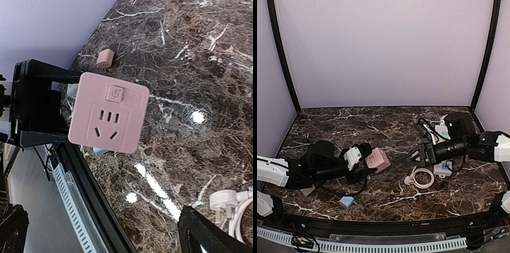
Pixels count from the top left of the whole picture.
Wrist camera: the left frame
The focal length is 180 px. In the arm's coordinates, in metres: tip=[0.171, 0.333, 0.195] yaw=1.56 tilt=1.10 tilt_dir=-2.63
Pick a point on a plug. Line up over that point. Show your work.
Plug: pixel (221, 200)
Going straight down, the gripper lands at: (198, 204)
Offset right in the image ≈ 0.039 m
Offset up in the image ≈ 0.001 m
Image right, in the arm's axes = (cos(yaw), sin(yaw)) = (cos(1.56), sin(1.56)) = (0.011, 1.000)
Image up, in the arm's axes = (-sin(yaw), cos(yaw)) = (-1.000, 0.011)
Move = offset right × image right + offset up × image up = 0.039 × (0.011, 1.000) + 0.001 × (-1.000, 0.011) = (-0.001, 0.039) m
New position = tip + move = (0.171, 0.333) + (-0.001, 0.039) = (0.170, 0.372) m
Distance to move = √((-0.001)² + 0.039²) = 0.039 m
Lined up already (within 0.02 m)? 0.039 ≥ 0.02, so no
